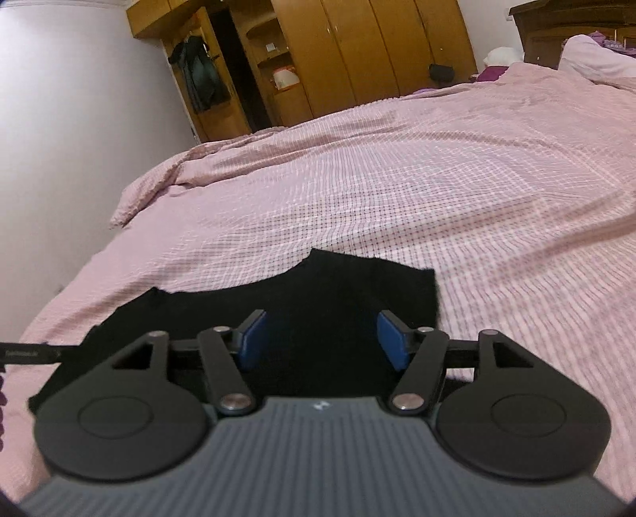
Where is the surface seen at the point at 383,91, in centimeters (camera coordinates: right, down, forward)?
(52.1, -138.8, 231.6)

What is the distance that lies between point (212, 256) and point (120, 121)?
2.433 m

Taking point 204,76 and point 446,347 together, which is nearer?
point 446,347

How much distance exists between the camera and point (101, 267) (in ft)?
1.964

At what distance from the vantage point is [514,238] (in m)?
0.246

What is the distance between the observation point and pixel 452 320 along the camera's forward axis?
20.7 centimetres

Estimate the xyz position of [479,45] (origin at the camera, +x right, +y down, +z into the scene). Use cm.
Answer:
(134.0, -175.5, 183.7)

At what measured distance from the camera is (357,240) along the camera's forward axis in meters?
0.330

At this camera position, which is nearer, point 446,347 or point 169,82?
point 446,347

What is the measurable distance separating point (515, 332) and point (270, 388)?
18.4 centimetres

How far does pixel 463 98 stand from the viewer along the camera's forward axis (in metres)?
0.830

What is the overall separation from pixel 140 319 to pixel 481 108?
94.1 cm

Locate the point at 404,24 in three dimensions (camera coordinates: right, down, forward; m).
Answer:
(0.693, -1.946, 1.944)

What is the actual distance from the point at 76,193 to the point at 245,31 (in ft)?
7.554

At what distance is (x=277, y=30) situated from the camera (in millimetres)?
2358

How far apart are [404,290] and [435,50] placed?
2.702m

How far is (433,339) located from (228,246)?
38.6 cm

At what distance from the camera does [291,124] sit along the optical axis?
2.670 meters

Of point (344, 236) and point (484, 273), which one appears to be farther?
point (344, 236)

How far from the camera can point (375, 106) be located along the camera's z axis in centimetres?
94.7

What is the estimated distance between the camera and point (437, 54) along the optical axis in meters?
2.067

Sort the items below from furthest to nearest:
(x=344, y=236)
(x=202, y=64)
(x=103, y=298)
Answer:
(x=202, y=64) > (x=103, y=298) > (x=344, y=236)

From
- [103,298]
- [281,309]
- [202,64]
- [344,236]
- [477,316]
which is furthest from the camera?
[202,64]
